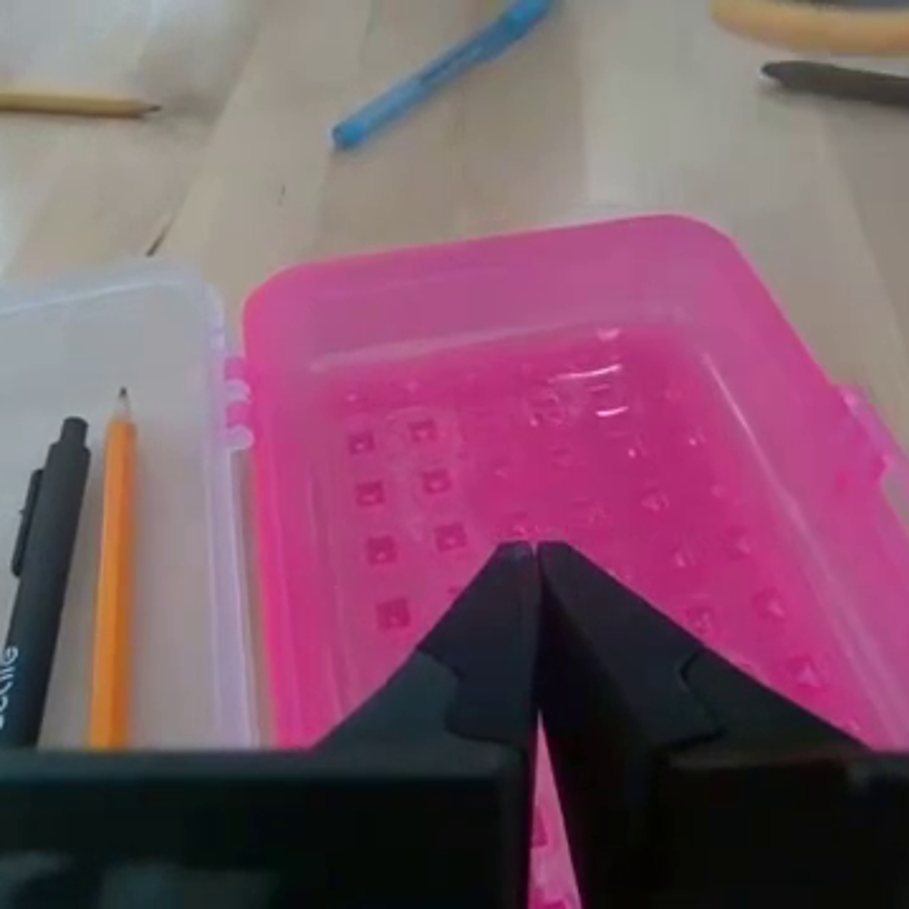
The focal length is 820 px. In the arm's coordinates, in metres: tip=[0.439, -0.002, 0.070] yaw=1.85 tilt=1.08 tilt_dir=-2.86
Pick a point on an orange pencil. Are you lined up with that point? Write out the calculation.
Orange pencil: pixel (114, 569)
Where the gripper would land if it went straight down: (518, 782)
Offset right in the picture ~ -0.091 m
Offset up in the picture ~ 0.044 m
Picture right, in the arm's axes = (cos(yaw), sin(yaw)) = (cos(1.85), sin(1.85)) = (-0.276, 0.961)
Picture up, in the arm's axes = (-sin(yaw), cos(yaw)) = (-0.961, -0.276)
Move = offset right * picture right + offset up * picture up = -0.091 * (-0.276, 0.961) + 0.044 * (-0.961, -0.276) = (-0.017, -0.100) m
New position = tip + move = (0.439, -0.002) + (-0.017, -0.100) = (0.422, -0.102) m
Distance to move = sqrt((-0.017)**2 + (-0.100)**2) = 0.101 m
Lined up (within 0.02 m)? 0.101 >= 0.02, so no
